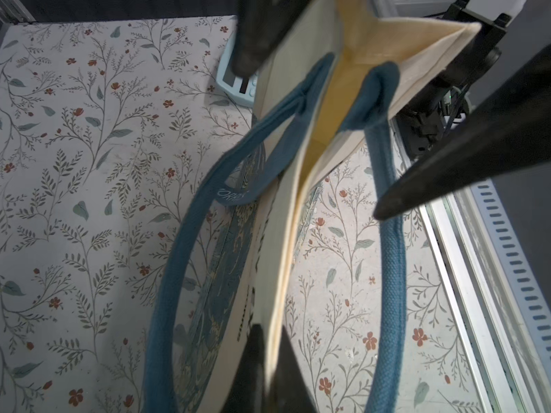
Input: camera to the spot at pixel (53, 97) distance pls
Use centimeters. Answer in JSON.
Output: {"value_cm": 38.8}
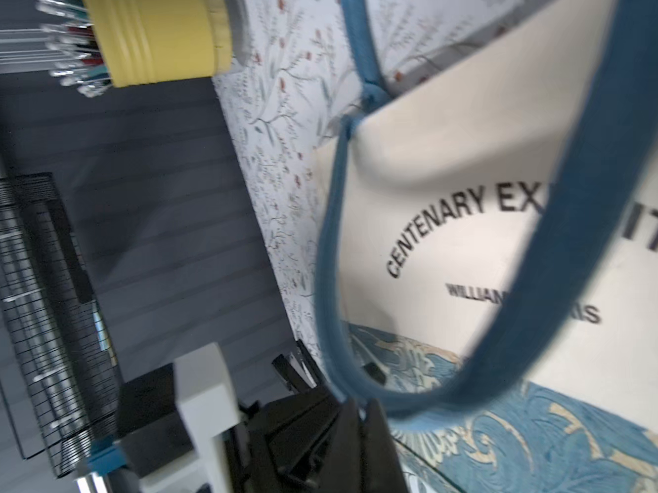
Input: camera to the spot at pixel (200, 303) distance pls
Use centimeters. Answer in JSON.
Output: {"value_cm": 69.2}
